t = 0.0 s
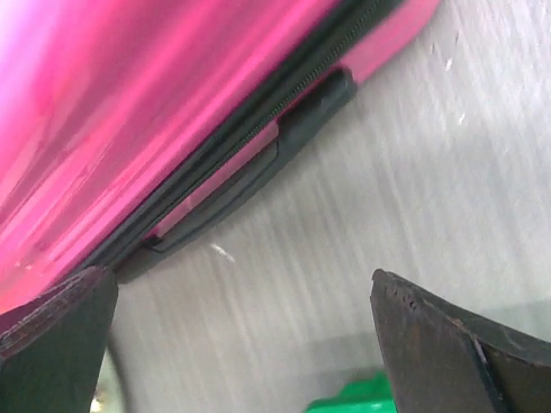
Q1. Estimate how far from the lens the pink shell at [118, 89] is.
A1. ~0.139 metres

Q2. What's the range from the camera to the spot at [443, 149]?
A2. ~0.287 metres

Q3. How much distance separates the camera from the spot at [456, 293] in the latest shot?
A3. ~0.296 metres

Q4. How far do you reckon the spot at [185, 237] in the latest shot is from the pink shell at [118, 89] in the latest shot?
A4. ~0.165 metres

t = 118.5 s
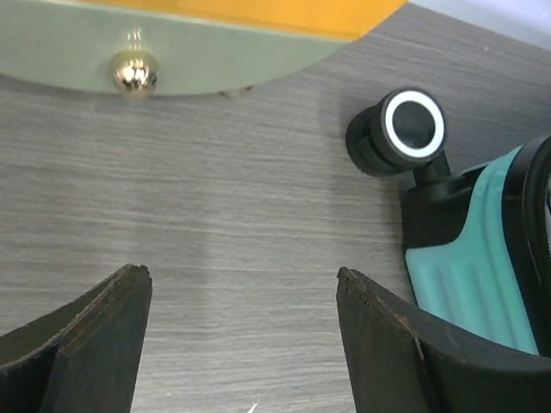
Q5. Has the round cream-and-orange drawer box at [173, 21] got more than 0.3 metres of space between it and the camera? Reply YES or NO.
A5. NO

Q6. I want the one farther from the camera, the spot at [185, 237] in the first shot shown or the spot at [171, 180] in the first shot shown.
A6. the spot at [185, 237] in the first shot shown

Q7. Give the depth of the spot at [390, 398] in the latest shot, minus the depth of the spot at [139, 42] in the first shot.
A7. -0.028 metres

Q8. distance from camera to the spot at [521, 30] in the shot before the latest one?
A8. ~0.263 metres

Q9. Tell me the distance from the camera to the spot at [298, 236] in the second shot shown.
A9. ~0.304 metres

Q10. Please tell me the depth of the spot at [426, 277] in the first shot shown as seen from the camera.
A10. ~0.302 metres

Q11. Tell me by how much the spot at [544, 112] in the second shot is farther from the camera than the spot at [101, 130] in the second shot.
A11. ~0.184 metres

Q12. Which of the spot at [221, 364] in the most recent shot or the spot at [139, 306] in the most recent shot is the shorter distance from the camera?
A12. the spot at [139, 306] in the most recent shot

